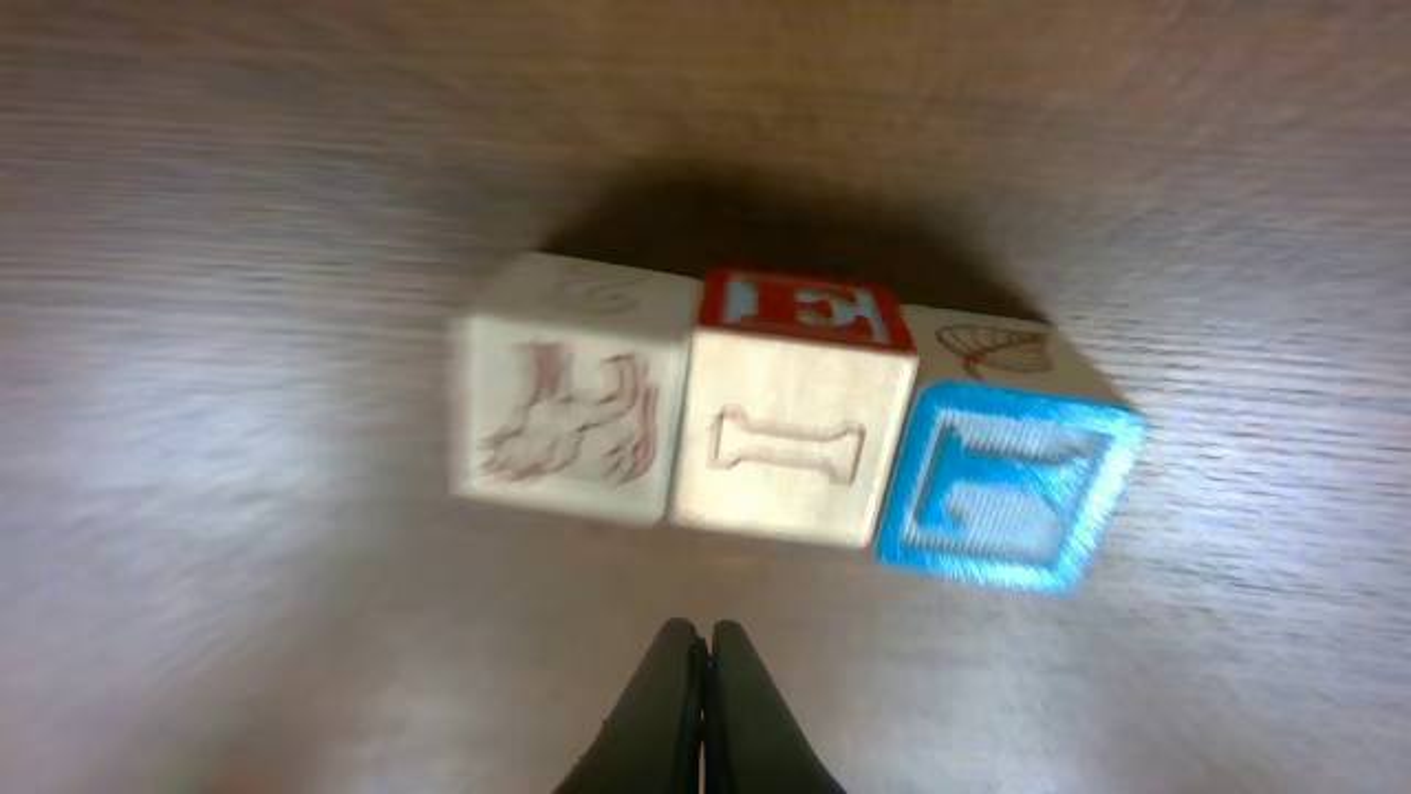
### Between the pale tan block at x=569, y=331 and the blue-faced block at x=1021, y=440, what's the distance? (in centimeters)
5.8 cm

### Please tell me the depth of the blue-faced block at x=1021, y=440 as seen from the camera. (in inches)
3.5 in

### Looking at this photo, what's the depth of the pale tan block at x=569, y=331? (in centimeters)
8.9 cm

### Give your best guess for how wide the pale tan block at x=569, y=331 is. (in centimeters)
3.0 cm

